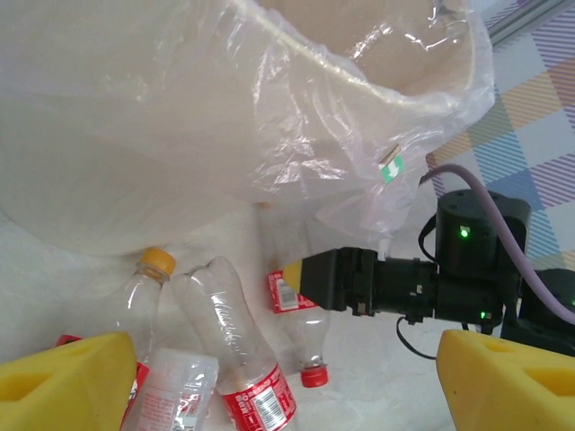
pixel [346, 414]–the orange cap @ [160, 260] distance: 0.307 m
